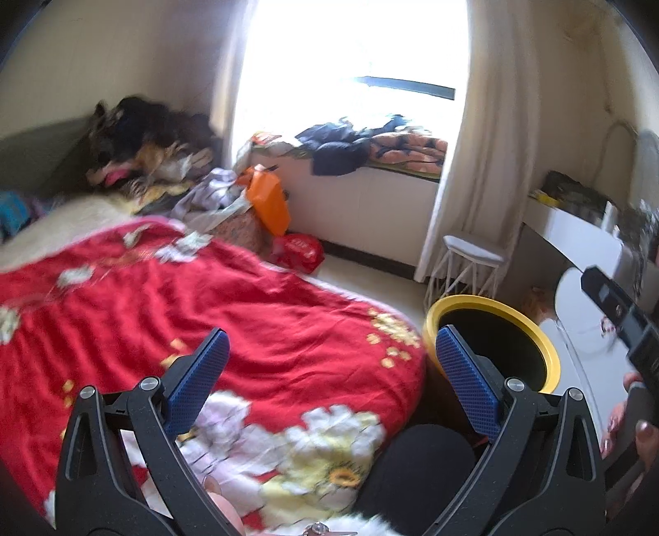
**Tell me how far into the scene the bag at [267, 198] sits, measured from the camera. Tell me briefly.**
146.2 cm or so.

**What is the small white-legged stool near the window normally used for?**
It is normally used for sitting on.

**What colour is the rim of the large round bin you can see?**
The rim of the bin is yellow.

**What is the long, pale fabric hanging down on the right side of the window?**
It is a curtain.

